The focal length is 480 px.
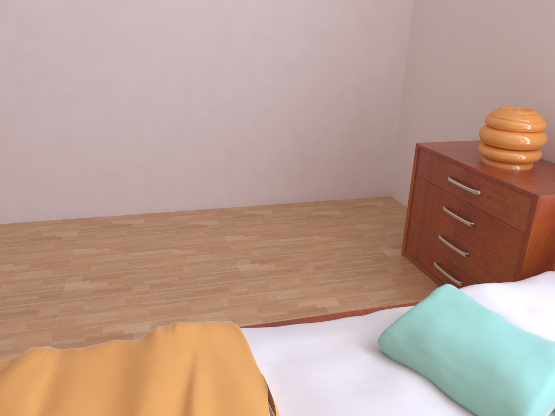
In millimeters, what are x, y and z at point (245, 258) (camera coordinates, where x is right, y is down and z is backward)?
(-167, 266, -2526)

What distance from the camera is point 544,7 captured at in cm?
210

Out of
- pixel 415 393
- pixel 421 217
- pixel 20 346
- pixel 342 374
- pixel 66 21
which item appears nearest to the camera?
pixel 415 393

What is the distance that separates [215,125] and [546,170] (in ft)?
6.03

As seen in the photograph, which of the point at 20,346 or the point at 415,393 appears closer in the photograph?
the point at 415,393

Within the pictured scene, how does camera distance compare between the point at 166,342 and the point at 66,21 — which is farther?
the point at 66,21

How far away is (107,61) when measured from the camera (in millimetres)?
2702

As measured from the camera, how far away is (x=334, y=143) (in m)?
3.26

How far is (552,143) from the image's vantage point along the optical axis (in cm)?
211

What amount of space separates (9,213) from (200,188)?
1.13 metres

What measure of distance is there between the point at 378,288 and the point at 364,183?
4.26ft

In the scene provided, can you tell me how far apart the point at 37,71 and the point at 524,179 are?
2.48 meters

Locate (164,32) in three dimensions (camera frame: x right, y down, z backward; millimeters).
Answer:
(-642, -996, -2731)

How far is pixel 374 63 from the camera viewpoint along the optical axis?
3140 mm

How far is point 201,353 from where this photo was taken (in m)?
1.27

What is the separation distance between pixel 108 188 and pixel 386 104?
1.90 m

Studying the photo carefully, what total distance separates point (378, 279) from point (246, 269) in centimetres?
65

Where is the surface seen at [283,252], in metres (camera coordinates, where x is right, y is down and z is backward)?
(0.03, 0.24, -2.61)

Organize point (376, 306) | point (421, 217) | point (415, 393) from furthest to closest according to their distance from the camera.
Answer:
point (421, 217)
point (376, 306)
point (415, 393)

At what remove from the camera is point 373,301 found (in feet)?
7.12

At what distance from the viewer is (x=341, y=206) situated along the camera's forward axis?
10.9 ft

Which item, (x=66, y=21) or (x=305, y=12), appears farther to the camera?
(x=305, y=12)

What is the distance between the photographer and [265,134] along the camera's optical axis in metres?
3.11
